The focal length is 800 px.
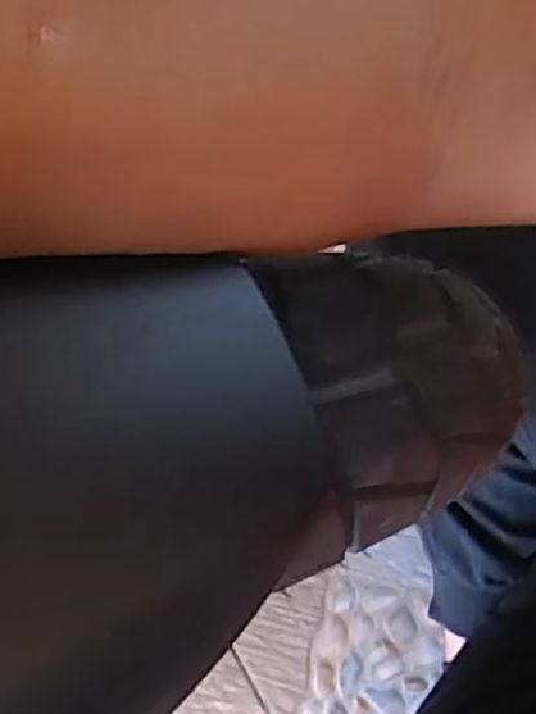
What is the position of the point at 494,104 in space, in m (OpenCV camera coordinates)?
(0.061, -0.068, 0.215)

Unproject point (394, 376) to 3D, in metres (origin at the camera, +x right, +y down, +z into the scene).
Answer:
(0.038, 0.006, 0.243)

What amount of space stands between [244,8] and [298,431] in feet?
0.359

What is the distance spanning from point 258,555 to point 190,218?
0.087 m

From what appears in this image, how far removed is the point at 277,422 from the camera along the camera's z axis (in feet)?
0.709

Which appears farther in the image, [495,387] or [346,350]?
[495,387]

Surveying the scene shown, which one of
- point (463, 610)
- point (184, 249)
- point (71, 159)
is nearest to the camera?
point (71, 159)

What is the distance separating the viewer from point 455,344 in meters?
0.275

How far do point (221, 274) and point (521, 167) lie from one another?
0.301 ft

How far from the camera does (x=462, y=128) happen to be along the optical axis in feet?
0.717

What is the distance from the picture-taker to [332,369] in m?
0.231

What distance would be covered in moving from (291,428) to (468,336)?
98 mm

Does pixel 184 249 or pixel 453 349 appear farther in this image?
pixel 453 349

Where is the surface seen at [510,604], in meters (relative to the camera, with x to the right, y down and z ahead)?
(0.172, 0.175, 0.578)

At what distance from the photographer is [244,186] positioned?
190mm

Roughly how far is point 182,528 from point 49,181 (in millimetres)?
98

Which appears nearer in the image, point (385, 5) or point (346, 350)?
point (385, 5)

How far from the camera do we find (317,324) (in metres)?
0.235

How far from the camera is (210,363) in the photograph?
20.9cm

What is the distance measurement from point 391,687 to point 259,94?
0.589 metres

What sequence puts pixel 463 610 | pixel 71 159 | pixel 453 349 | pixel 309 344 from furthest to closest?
pixel 463 610
pixel 453 349
pixel 309 344
pixel 71 159

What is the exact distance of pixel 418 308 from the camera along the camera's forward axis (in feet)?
0.884

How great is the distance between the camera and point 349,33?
0.208 meters
